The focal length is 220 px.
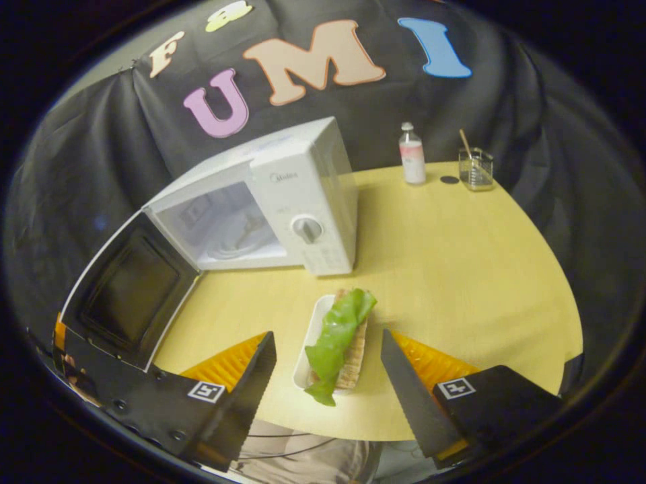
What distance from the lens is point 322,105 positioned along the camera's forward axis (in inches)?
21.08

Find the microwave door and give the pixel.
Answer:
[128,296]

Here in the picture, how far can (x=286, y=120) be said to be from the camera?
1.931ft

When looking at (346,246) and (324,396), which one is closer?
(324,396)

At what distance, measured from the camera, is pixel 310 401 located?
212 millimetres

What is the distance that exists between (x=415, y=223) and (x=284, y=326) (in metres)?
0.351

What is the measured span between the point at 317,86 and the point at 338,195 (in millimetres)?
467

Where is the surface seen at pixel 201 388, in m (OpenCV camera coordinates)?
(-0.052, 0.069, 0.060)

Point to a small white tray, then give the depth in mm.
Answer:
(307, 339), 263 mm

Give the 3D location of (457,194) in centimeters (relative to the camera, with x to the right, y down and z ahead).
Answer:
(34.7, -14.2, 47.1)

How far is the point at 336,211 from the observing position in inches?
11.90

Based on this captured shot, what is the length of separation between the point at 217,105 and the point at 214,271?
650 mm

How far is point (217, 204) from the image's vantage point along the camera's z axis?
0.595 m

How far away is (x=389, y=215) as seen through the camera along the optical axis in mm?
482

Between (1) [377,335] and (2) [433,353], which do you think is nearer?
(2) [433,353]

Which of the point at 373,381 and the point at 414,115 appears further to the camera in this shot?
the point at 414,115

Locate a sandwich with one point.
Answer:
(340, 336)

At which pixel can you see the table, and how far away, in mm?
(468, 269), 302 mm

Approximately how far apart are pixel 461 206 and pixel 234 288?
566 millimetres

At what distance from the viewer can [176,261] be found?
0.436 meters

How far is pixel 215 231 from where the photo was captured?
564 millimetres
